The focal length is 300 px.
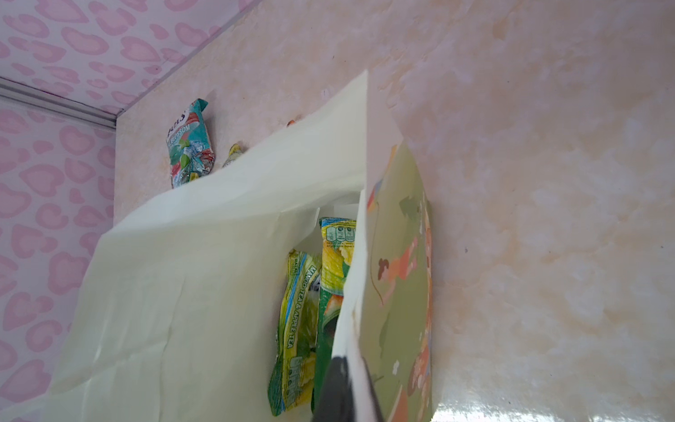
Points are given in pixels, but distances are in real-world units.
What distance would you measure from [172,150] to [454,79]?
49.0cm

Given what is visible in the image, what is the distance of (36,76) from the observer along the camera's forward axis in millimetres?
674

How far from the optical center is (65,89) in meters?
0.720

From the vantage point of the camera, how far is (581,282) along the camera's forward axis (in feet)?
0.827

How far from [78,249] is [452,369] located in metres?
0.871

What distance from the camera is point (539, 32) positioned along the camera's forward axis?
28.3 centimetres

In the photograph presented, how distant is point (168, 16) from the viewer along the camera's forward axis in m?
0.571

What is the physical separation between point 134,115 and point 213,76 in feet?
1.019

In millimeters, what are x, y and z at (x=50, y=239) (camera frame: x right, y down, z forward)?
(-661, 59, 713)

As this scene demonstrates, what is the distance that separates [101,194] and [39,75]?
27.8 cm

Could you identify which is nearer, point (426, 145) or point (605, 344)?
point (605, 344)

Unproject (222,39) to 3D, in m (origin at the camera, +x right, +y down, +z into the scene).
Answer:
(-0.217, -0.306, 0.571)

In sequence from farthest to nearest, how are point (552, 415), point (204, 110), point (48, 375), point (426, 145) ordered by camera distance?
1. point (48, 375)
2. point (204, 110)
3. point (426, 145)
4. point (552, 415)

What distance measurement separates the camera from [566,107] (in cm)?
26.7

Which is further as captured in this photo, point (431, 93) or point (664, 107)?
point (431, 93)

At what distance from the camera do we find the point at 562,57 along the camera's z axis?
0.271 metres

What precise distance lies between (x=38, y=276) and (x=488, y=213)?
0.908m

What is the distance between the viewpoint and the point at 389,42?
373mm

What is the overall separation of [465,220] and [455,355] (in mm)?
126

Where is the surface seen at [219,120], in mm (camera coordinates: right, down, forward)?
(-215, -155, 552)

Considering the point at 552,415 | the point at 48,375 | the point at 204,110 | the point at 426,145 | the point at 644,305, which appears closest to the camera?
the point at 644,305

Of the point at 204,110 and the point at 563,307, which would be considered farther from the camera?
the point at 204,110

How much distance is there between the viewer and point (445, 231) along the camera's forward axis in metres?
0.317
